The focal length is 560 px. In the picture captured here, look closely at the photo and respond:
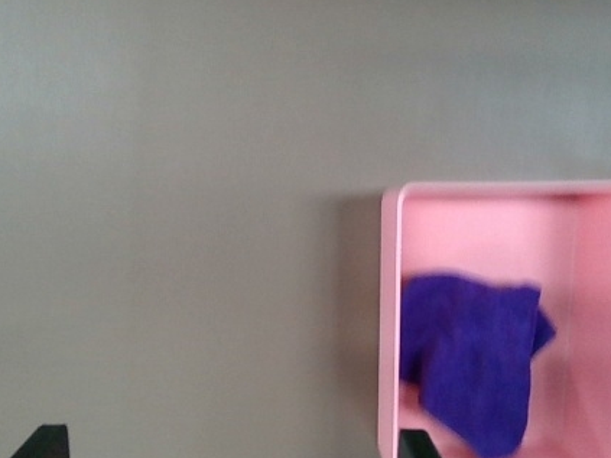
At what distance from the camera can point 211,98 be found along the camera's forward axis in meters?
0.583

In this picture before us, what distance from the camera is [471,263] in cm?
63.6

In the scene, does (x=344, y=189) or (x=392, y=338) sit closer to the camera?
(x=392, y=338)

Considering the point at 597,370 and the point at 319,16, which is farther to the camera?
the point at 597,370

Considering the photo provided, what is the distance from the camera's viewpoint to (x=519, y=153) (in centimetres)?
62.5

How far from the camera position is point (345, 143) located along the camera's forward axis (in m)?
0.604

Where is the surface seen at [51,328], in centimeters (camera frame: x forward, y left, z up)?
(59.3, 27.8, -10.9)

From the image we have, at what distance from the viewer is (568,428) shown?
0.668 m

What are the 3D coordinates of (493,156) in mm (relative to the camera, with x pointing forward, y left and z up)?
(623, -205, 79)

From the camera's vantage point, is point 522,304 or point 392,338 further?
point 522,304

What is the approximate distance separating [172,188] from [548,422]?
20.31 inches

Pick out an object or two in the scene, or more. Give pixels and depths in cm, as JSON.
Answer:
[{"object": "cloth", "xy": [471, 364], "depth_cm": 61.6}]

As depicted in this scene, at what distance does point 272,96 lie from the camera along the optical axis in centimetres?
58.9

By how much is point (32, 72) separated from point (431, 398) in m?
0.544

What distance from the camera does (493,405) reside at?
62.4 centimetres

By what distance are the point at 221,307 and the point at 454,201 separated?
0.281 m

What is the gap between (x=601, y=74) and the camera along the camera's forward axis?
0.624m

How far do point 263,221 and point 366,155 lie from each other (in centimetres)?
13.2
